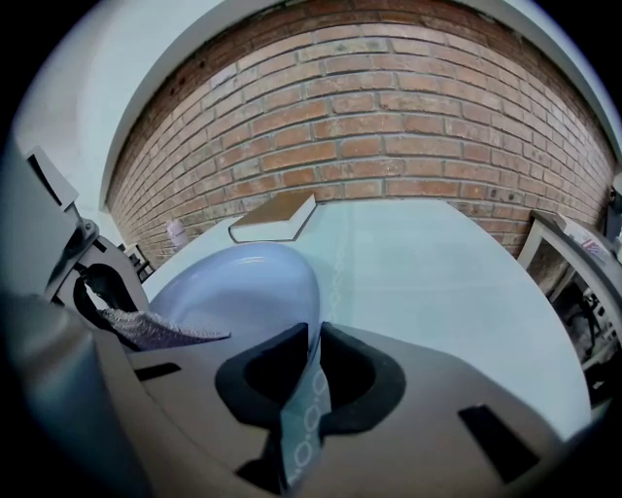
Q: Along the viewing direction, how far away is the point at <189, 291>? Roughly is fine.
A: Its depth is about 7 in.
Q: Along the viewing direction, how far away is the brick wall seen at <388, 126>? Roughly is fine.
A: Its depth is about 12 in.
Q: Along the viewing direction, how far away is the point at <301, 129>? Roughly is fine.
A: Its depth is about 14 in.
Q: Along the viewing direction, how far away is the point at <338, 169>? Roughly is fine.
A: Its depth is about 15 in.
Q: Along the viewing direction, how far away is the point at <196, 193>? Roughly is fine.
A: Its depth is about 21 in.
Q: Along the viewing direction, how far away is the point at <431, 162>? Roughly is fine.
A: Its depth is about 12 in.
